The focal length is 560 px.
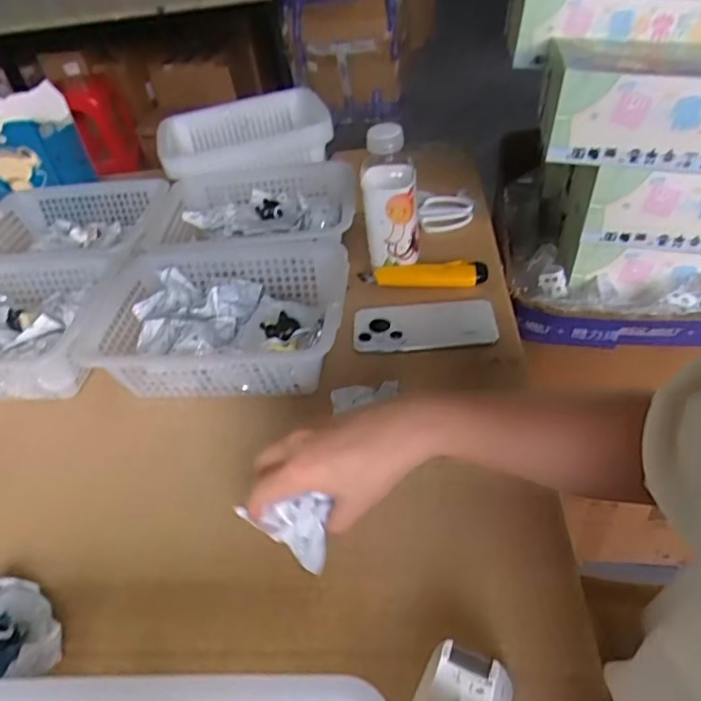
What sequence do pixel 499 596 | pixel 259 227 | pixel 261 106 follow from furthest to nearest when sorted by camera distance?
pixel 261 106 → pixel 259 227 → pixel 499 596

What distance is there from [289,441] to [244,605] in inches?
5.50

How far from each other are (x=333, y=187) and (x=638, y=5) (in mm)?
473

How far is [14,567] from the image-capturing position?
0.483m

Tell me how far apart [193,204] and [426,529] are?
61.8 cm

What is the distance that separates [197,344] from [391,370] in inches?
8.40

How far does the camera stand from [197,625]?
1.420 ft

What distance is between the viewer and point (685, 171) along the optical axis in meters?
0.622

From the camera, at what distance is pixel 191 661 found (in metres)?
0.414

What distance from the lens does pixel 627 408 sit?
41.5 cm

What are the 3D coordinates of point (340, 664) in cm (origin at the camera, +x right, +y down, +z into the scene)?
(-0.7, 22.5, 40.0)

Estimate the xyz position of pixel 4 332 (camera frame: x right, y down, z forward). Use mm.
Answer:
(-398, -21, 643)

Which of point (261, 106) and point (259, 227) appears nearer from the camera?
point (259, 227)

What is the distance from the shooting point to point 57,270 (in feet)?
2.365

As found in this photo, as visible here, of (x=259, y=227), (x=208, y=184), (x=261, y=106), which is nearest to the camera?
(x=259, y=227)

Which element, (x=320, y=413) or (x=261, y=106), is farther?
(x=261, y=106)

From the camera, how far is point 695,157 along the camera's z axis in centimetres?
61.2

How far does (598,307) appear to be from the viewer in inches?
27.14

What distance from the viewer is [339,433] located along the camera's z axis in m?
0.389

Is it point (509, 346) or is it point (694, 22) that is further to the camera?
point (694, 22)

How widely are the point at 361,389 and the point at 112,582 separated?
276 mm

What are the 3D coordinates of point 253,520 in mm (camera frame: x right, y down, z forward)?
(-77, 136, 447)

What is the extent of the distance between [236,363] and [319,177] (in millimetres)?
390
